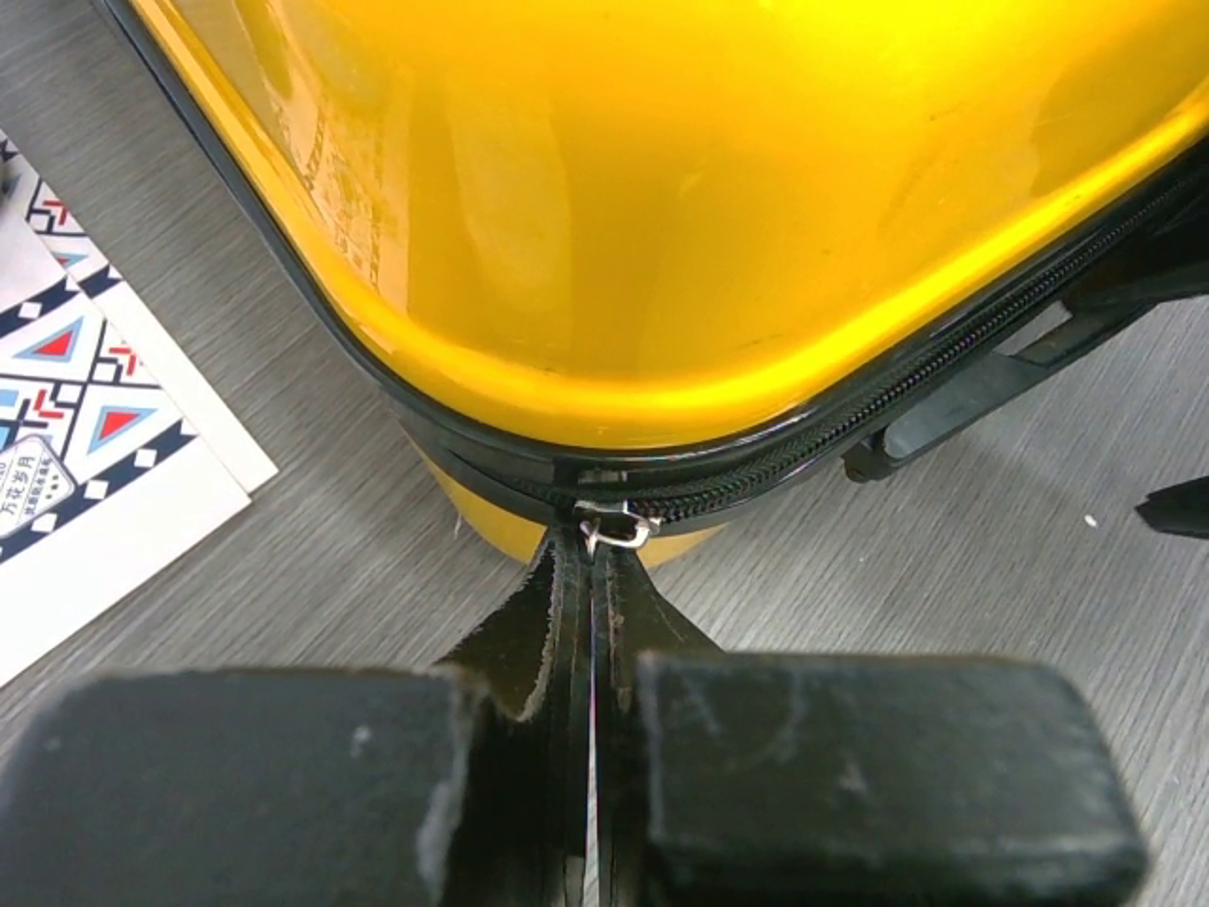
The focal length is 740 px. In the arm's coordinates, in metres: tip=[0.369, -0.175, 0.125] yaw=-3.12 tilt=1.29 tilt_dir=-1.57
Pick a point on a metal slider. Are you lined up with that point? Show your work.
Metal slider: at (614, 531)
Going straight down, the gripper lands at: (589, 548)
Offset right in the image ~ 0.004 m
Offset up in the image ~ -0.001 m
Image right, in the arm's axes = (cos(yaw), sin(yaw)) = (cos(-3.12), sin(-3.12)) = (-1.000, -0.022)
Image up, in the arm's axes = (-sin(yaw), cos(yaw)) = (0.022, -1.000)
Move = offset right * image right + offset up * image up = 0.004 * (-1.000, -0.022) + (-0.001) * (0.022, -1.000) = (-0.004, 0.001) m
Target = tip + move = (0.369, -0.175) + (-0.004, 0.001) = (0.365, -0.174) m
Distance to move = sqrt((-0.004)**2 + 0.001**2) = 0.004 m
Lined up (within 0.02 m)? 0.004 < 0.02, so yes
